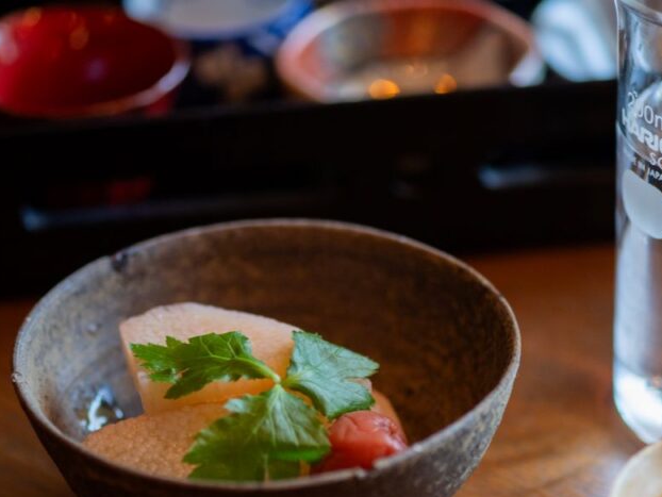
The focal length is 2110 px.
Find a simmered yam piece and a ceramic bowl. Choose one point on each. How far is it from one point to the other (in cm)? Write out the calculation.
Simmered yam piece: at (200, 325), depth ≈ 49.8 cm
Ceramic bowl: at (301, 290), depth ≈ 52.9 cm
Offset across the image ≈ 2.4 cm
Depth offset = 52.9 - 49.8 = 3.1 cm
Straight-line distance = √(offset across the image² + depth offset²) = √(2.4² + 3.1²) = 3.9 cm
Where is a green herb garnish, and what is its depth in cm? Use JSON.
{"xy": [268, 412], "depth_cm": 45.3}
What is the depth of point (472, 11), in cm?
67.7
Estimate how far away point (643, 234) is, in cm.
50.7
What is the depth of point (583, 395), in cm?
54.9
